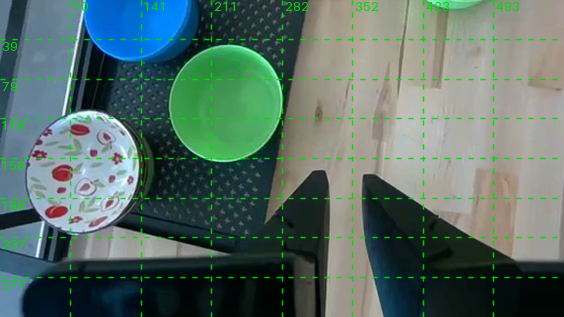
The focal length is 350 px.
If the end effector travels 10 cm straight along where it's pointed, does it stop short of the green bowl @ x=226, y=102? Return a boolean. true
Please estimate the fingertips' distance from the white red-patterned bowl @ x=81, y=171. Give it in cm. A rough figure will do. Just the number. 38
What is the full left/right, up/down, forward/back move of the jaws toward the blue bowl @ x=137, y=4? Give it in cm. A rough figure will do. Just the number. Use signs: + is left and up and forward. [+22, +5, +33]
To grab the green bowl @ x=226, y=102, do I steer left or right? left
